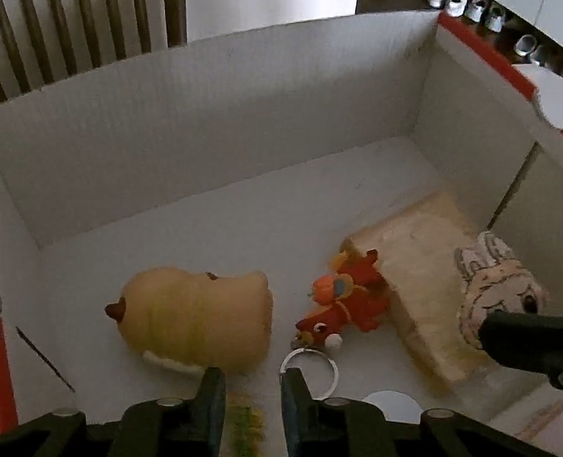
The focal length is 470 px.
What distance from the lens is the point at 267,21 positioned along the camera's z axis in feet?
3.573

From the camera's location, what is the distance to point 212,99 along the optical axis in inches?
9.71

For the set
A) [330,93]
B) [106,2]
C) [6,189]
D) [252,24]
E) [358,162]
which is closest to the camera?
[6,189]

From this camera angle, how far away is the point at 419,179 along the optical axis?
0.322 metres

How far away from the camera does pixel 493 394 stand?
221 millimetres

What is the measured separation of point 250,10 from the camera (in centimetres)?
104.1

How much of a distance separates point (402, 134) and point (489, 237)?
0.458ft

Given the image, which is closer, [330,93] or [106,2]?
[330,93]

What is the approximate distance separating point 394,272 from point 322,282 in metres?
0.039

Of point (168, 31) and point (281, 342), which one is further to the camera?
point (168, 31)

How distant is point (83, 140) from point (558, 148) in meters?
0.248

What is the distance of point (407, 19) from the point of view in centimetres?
26.0

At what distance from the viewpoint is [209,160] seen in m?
0.280

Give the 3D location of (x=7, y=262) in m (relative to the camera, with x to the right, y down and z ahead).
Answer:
(-0.111, 0.012, 0.169)

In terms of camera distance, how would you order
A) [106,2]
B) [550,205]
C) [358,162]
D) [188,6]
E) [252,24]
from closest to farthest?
1. [550,205]
2. [358,162]
3. [106,2]
4. [188,6]
5. [252,24]

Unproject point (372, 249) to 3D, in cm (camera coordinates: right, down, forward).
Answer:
(4.8, 1.1, 24.5)

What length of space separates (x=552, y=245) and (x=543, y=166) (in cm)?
4.6

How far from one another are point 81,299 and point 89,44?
2.606 ft

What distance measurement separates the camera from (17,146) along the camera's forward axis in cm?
20.5

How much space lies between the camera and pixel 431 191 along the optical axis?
0.315 m

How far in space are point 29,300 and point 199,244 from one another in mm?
109

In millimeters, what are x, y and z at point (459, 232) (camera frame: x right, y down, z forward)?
(103, 1, 262)

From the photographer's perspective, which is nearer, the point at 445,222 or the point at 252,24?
the point at 445,222
